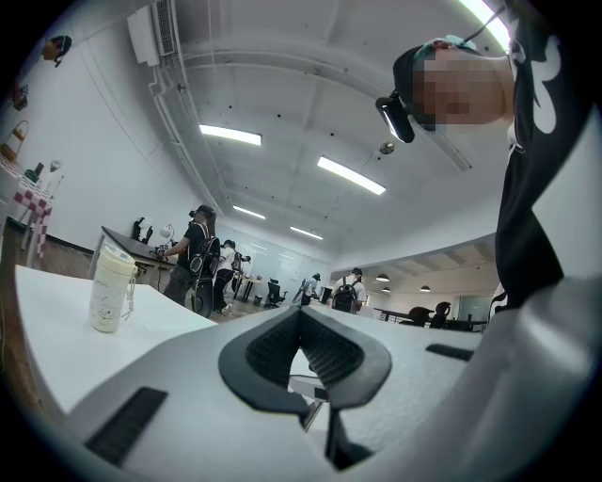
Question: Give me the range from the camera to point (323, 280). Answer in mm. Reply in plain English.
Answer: The camera is separated from point (323, 280) by 5704 mm.

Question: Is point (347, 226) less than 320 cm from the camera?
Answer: No.

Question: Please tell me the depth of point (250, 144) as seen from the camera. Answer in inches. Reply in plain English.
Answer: Point (250, 144) sits 114 in from the camera.

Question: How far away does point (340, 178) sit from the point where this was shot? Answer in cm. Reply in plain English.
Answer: The camera is separated from point (340, 178) by 321 cm.

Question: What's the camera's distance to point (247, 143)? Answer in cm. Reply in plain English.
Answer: From the viewpoint of this photo, point (247, 143) is 289 cm away.

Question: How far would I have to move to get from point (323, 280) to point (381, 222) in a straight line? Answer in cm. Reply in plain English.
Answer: The actual distance between point (323, 280) and point (381, 222) is close to 323 cm.

